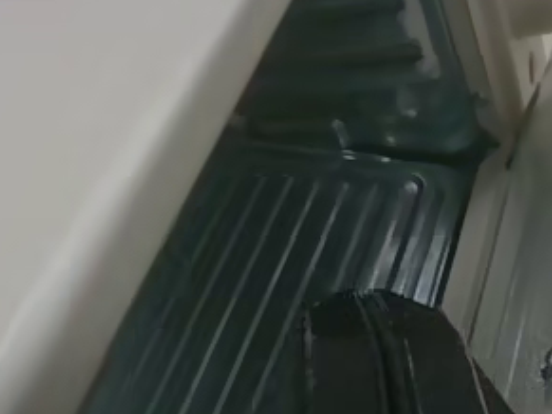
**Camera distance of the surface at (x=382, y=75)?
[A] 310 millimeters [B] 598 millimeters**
[A]

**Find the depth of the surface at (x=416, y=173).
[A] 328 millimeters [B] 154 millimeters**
[A]

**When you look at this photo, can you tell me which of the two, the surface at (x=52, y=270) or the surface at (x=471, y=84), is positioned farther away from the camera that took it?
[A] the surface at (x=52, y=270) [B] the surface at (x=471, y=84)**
[B]

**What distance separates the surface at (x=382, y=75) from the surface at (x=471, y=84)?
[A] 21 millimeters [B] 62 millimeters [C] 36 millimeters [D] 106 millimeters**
[C]

